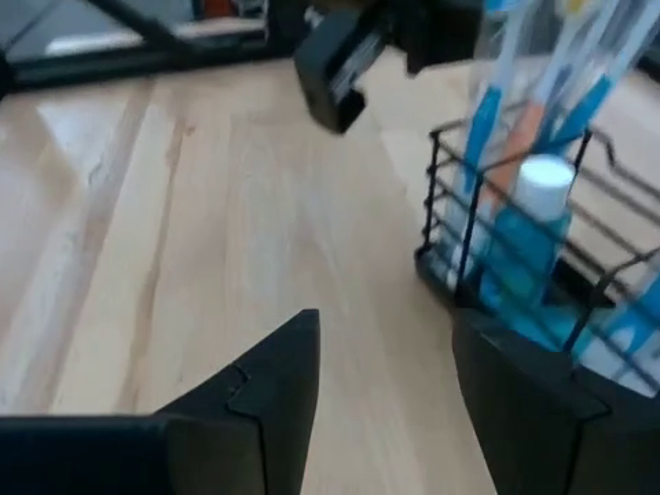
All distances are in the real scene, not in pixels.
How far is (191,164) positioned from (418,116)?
0.222 meters

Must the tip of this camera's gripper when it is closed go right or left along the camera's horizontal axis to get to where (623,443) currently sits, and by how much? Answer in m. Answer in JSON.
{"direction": "right", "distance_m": 0.020}

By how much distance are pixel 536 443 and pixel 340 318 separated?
0.206 m

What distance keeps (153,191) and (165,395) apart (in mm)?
198

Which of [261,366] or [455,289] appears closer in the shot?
[261,366]

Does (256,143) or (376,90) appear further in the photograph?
(376,90)

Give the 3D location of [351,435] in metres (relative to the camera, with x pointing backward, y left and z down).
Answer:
(-0.219, -0.011, 0.093)

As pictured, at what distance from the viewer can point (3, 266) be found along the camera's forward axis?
331 mm

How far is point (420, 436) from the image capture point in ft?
0.706

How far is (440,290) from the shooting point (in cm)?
26.6

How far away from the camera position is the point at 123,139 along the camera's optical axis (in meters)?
0.451

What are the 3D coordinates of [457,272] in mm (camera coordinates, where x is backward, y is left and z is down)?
(-247, -72, 14)

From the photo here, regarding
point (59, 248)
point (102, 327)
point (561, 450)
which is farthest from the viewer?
point (59, 248)

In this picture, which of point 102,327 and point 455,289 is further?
point 102,327

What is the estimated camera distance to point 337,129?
8.78 inches

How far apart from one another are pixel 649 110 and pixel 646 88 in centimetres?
4.8

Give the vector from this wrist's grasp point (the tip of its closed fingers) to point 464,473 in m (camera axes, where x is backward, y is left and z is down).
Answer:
(-0.093, -0.048, 0.085)

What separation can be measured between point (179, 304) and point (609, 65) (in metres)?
0.269

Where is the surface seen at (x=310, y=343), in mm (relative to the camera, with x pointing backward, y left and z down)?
(-86, 4, 18)

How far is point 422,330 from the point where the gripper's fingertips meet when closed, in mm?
158

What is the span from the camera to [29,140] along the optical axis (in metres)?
0.466

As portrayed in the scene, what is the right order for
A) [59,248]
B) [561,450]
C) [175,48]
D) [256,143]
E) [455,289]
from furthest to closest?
[175,48], [256,143], [59,248], [455,289], [561,450]

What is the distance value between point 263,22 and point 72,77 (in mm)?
252

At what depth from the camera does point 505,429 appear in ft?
0.255

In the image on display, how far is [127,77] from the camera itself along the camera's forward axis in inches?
21.97

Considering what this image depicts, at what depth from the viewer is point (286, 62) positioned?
56.0 cm

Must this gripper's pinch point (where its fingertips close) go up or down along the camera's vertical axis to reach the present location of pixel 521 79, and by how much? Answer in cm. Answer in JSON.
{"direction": "up", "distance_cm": 9.3}
